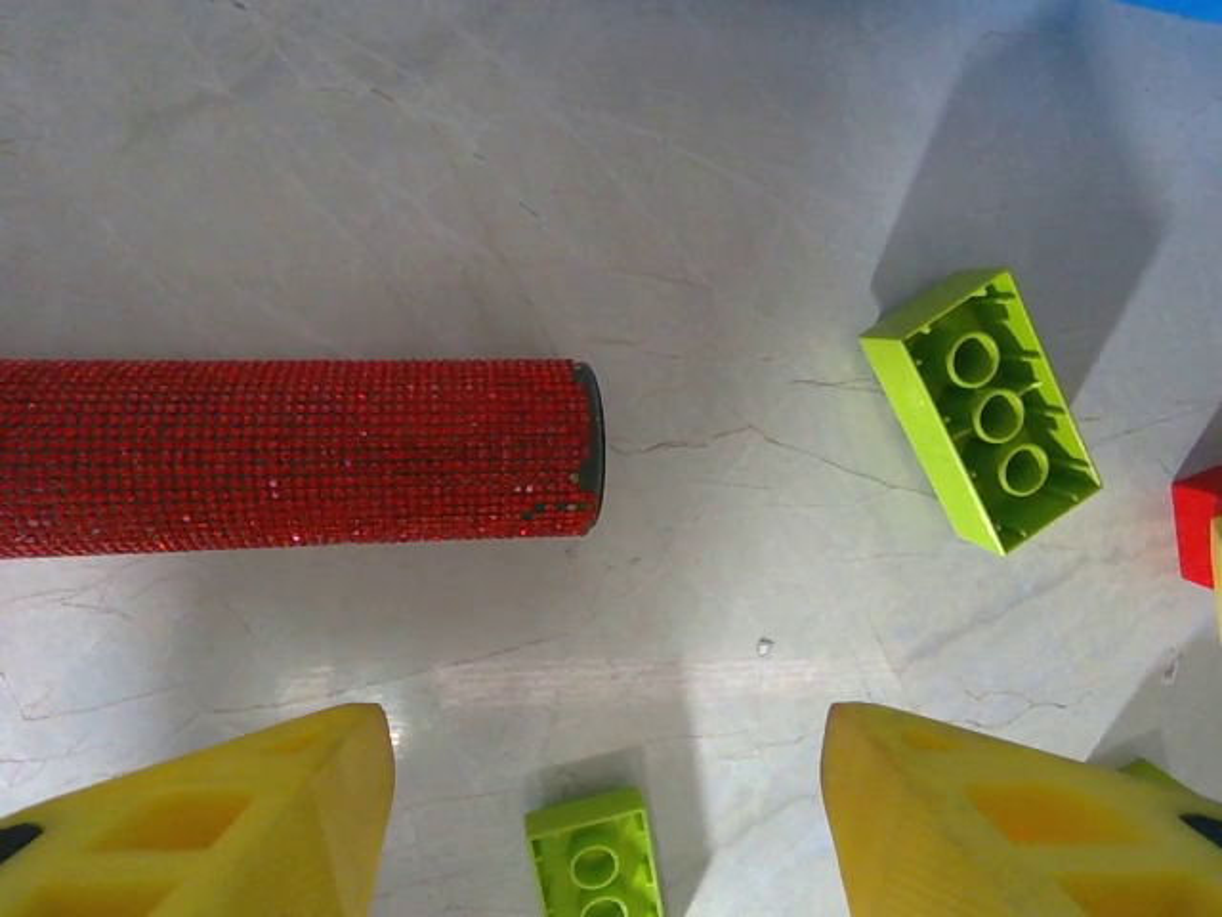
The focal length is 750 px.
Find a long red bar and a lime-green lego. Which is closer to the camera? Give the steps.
Long red bar: pixel (287, 455), depth ≈ 13.8 cm
Lime-green lego: pixel (592, 870), depth ≈ 19.7 cm
Compare the depths: 13.8 < 19.7
Answer: long red bar
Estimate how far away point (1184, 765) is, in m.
0.239
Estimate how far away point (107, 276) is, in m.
0.159
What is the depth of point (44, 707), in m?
0.174
